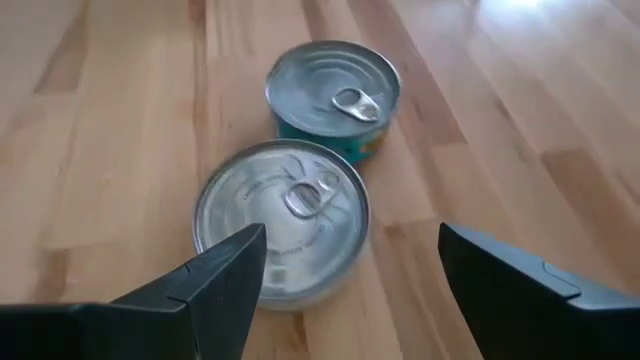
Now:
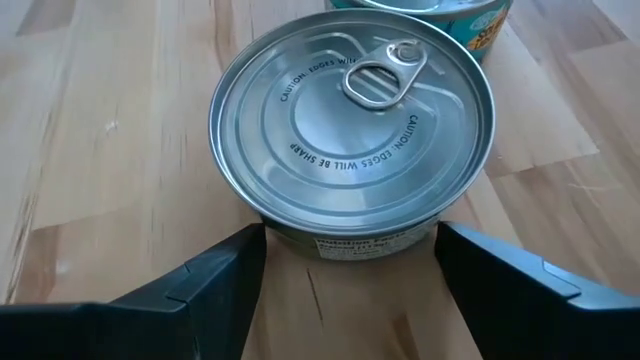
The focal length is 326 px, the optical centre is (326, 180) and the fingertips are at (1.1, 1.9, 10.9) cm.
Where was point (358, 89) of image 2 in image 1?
[294, 200]
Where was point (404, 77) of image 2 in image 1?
[324, 197]
